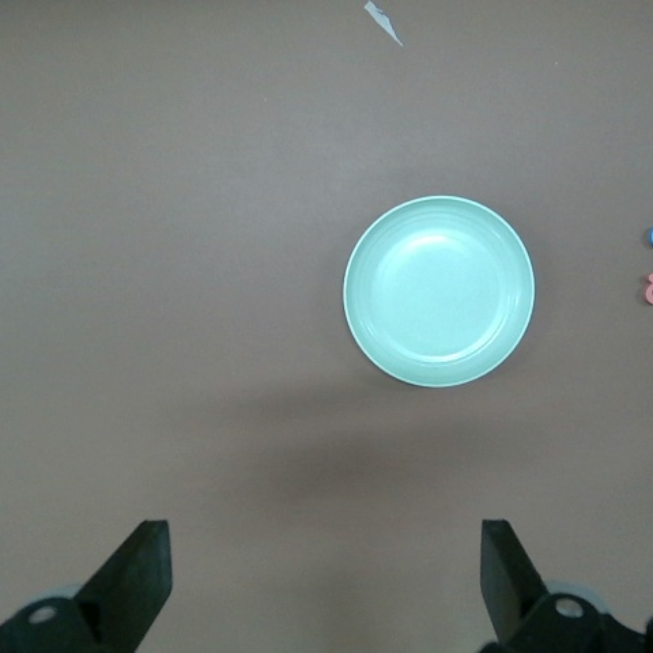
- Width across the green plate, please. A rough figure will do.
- roughly 20 cm
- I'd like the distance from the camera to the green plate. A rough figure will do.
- roughly 56 cm
